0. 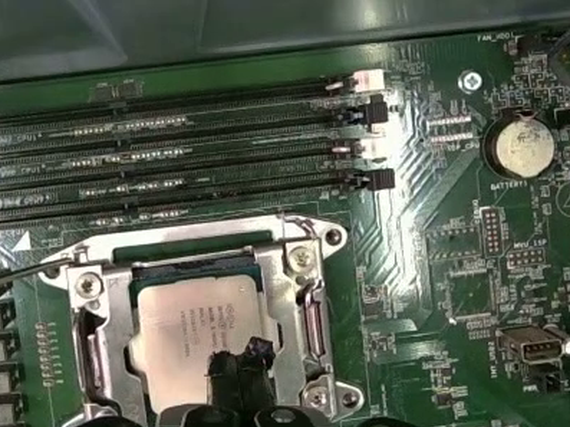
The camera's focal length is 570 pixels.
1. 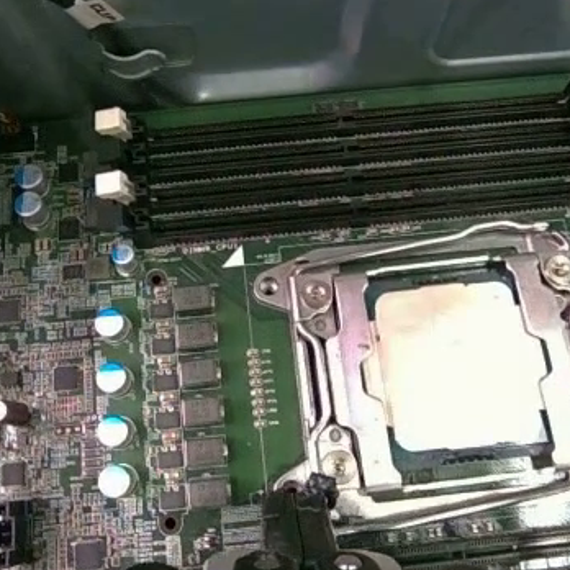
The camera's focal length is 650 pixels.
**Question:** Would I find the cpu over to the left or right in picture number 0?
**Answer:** Left.

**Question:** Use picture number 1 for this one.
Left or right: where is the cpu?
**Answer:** Right.

